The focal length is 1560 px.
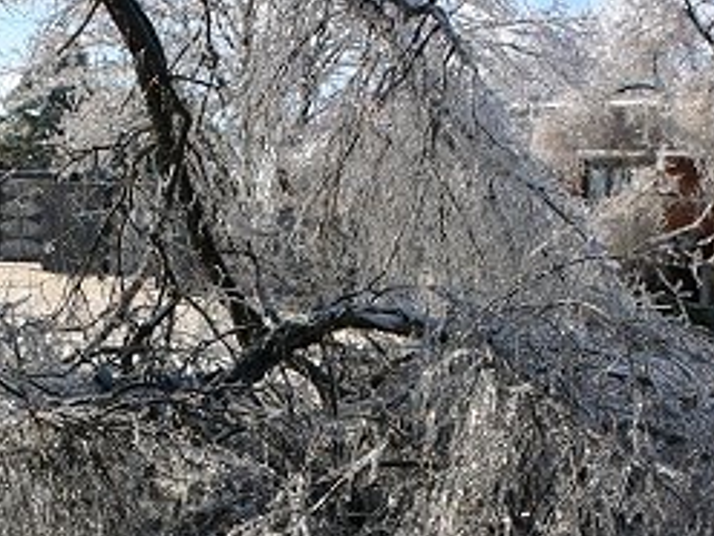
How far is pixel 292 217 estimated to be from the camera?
838cm

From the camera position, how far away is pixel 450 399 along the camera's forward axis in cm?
559

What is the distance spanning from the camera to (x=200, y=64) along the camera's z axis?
29.0 ft

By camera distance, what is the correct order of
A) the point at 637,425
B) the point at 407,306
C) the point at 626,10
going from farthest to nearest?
the point at 626,10 → the point at 407,306 → the point at 637,425

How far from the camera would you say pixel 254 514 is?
220 inches

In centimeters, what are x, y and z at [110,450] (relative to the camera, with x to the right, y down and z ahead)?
(-86, 64, 538)

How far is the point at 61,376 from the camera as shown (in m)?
5.84

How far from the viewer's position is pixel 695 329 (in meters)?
6.79

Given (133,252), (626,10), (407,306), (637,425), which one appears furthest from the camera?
(626,10)

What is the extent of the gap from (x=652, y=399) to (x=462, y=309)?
0.78 metres

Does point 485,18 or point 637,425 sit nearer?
point 637,425

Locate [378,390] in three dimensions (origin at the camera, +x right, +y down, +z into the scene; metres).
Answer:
(0.08, 0.48, 6.11)

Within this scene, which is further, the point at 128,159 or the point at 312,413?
the point at 128,159

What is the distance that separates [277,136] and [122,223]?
0.96 metres

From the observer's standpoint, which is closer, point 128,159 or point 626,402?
point 626,402

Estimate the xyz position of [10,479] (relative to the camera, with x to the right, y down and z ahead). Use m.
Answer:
(-1.17, 0.71, 5.19)

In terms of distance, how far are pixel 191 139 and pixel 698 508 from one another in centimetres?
378

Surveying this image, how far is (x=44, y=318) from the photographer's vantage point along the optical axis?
6.79 meters

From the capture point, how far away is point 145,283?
7493 millimetres

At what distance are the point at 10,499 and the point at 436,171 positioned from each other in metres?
3.46

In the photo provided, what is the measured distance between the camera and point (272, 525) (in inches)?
210

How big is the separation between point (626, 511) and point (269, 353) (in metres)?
1.70

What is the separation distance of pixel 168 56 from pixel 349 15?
130cm
